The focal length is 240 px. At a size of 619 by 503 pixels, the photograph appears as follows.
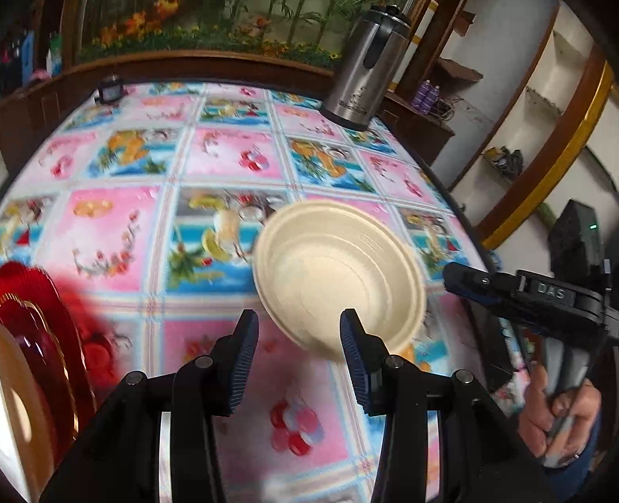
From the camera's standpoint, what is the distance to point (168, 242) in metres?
0.192

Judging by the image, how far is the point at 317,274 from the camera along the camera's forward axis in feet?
0.696

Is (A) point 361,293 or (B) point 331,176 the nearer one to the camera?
(A) point 361,293

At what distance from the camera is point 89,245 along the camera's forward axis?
0.158 metres

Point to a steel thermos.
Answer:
[366, 64]

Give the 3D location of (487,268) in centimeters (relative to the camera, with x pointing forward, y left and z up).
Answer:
(35.7, -32.5, -3.0)

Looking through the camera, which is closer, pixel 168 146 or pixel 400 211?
pixel 168 146

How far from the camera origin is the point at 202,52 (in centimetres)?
77.0

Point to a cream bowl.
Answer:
(338, 270)

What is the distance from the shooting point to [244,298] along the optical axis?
0.189 meters

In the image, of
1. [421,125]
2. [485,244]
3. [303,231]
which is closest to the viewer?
[303,231]

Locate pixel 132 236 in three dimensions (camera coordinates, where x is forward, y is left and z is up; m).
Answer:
(0.181, 0.163, 0.014)

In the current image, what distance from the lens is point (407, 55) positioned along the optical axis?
43.02 inches

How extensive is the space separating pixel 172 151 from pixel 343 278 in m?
0.266

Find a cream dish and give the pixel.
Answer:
(14, 408)

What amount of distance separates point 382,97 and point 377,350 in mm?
551

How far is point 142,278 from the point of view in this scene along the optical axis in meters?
0.165

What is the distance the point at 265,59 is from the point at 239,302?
1.217m

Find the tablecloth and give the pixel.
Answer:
(232, 159)

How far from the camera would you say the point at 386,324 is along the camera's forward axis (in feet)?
0.621

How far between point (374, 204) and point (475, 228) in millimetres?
1182
